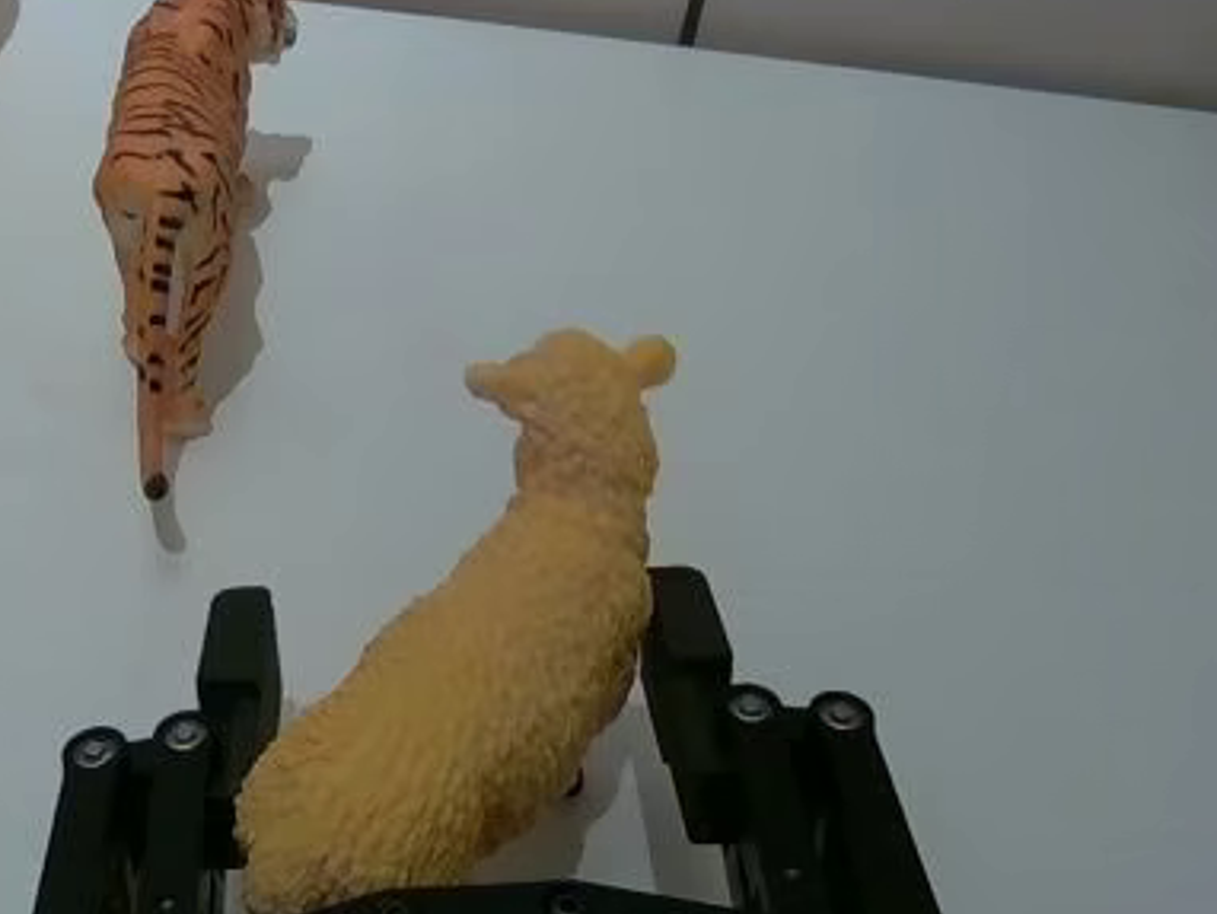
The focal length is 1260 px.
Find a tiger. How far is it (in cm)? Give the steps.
Position in the image: (183, 170)
Endpoints: (100, 209), (234, 238)
Size in the image = sqrt((234 - 100)**2 + (238 - 209)**2) = 137 px
True size ~ 2.3 cm
Depth = focal length * true size / size in the image = 1260 * 2.3 / 137 = 21.2 cm
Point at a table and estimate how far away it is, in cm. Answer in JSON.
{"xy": [944, 329], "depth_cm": 28.7}
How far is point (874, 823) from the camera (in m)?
0.136
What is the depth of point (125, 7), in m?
0.347
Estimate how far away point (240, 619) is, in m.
0.164
